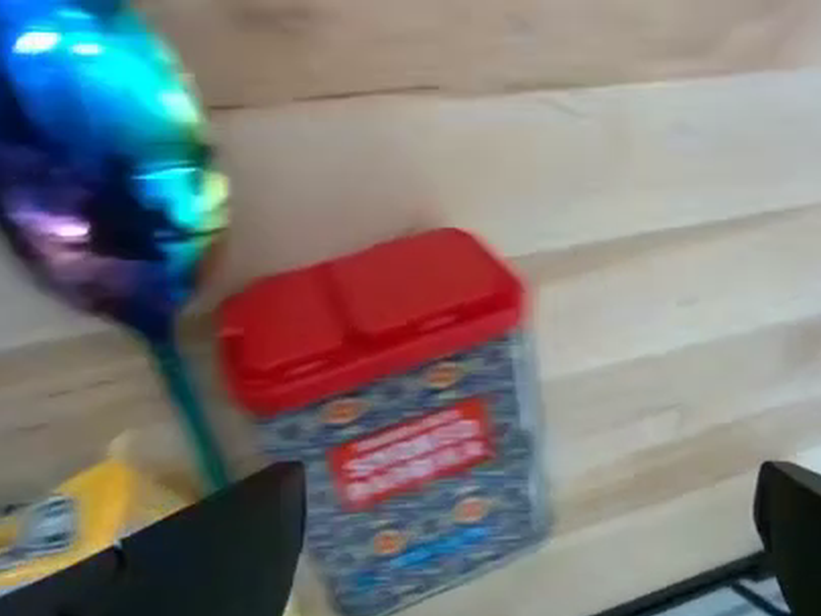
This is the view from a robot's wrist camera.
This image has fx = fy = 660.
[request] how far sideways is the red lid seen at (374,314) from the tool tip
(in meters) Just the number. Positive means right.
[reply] -0.031
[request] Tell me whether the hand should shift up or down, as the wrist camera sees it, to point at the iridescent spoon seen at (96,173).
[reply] up
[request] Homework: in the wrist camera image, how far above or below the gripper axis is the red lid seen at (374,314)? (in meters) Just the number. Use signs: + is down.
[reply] -0.020
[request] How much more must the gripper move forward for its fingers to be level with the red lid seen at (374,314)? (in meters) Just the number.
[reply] 0.035
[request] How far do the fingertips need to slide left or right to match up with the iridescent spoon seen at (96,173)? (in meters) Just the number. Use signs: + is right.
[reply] -0.081
